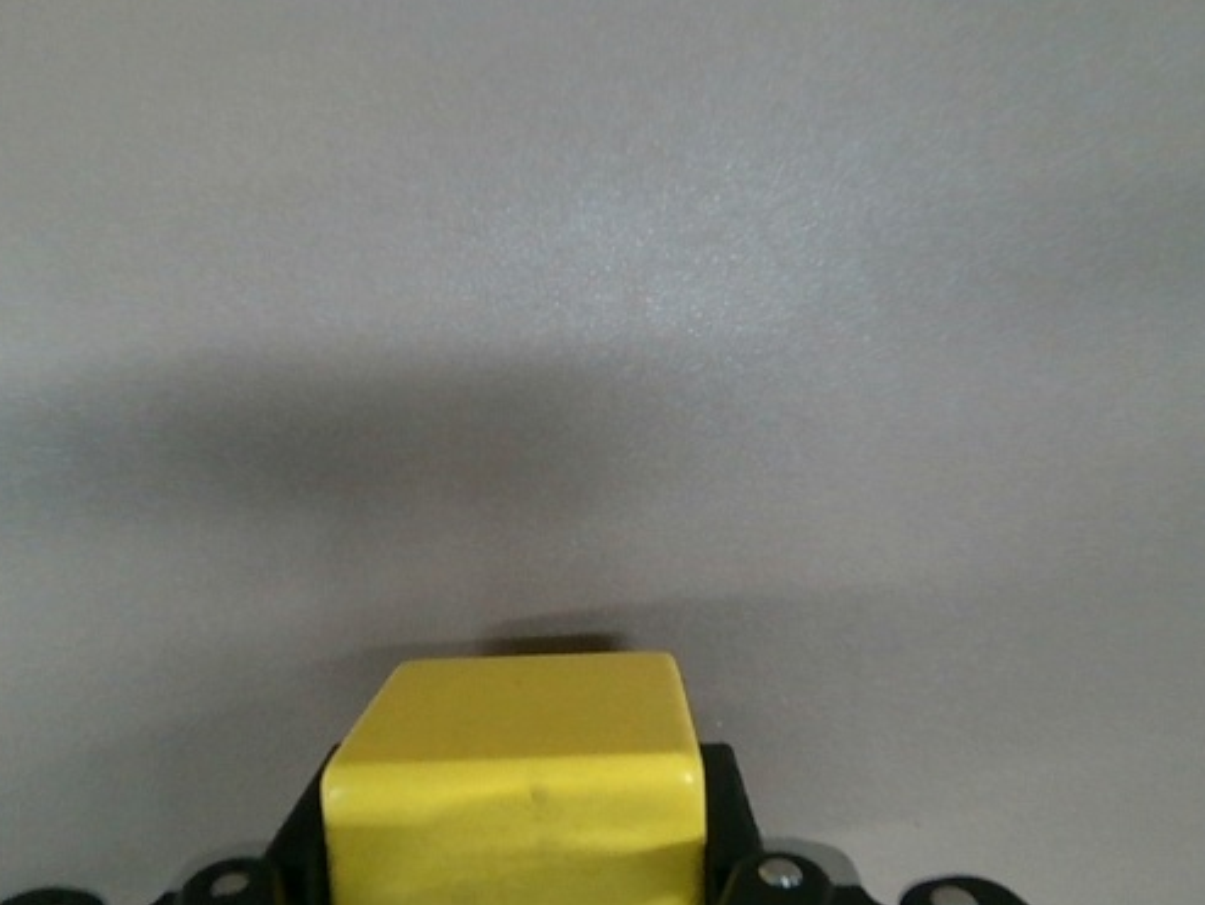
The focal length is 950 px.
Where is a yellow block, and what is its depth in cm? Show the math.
Position in the image: (515, 818)
Endpoints: (328, 840), (703, 840)
Size in pixels = 703 - 328 = 375 px
Real size ≈ 4.9 cm
Distance = focal length * real size / size in pixels = 950 * 4.9 / 375 = 12.4 cm
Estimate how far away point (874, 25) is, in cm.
17.4
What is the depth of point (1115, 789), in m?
0.191
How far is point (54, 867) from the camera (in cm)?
17.7
